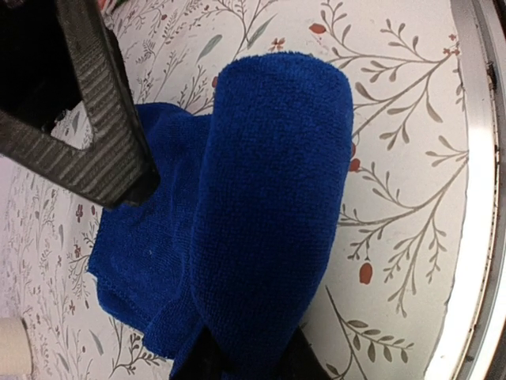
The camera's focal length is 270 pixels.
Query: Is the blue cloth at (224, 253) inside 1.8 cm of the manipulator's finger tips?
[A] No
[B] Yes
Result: A
